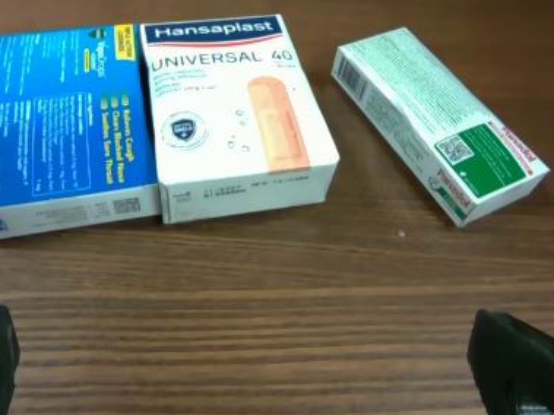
Prompt: With the camera turning rightward, would whatever is at the centre of the current view leave the shot earlier or later than the white-and-green box located at x=434, y=123?
Response: earlier

Prompt: Suppose the blue box located at x=56, y=136 gets nudged to the right in the picture; would it end up more centred?
Response: yes

Prompt: If you were moving the white-and-green box located at x=434, y=123 instead, would you move it left or right, as the camera sees it, to put it dead centre?
Response: left

Prompt: The blue box located at x=56, y=136 would vanish from the frame earliest under a pan in which direction, right or left?
Response: right

